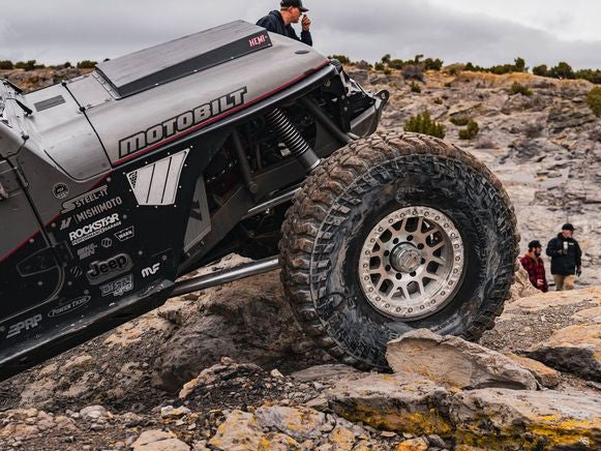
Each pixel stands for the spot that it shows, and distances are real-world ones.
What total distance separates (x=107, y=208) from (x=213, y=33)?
1.55 m

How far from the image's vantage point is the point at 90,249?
11.8ft

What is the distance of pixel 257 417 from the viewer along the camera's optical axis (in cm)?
321

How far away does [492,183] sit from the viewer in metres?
4.00

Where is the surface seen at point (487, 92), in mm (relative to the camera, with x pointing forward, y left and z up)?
(30519, -8694, 6176)

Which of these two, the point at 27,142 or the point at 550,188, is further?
the point at 550,188

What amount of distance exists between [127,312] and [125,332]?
2.42m

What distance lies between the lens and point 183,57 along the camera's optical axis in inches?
162

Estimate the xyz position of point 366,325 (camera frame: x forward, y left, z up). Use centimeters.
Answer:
(381, -38, -58)

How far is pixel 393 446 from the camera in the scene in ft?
9.99

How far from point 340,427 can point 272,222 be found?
1.89m

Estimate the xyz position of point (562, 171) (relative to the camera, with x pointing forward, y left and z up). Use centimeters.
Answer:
(1730, -694, 144)

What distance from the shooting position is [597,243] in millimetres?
13266

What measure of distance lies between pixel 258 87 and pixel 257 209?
2.44ft

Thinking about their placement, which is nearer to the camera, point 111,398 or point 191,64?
point 191,64

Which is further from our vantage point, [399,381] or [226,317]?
[226,317]

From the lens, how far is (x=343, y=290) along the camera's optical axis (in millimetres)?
3751

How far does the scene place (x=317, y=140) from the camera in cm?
456

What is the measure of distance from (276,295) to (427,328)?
56.0 inches

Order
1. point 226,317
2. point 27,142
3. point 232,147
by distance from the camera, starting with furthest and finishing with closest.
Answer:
1. point 226,317
2. point 232,147
3. point 27,142

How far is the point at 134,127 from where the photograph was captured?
3626mm

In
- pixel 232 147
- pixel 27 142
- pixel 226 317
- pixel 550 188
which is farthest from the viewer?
pixel 550 188

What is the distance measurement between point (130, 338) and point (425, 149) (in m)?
3.32
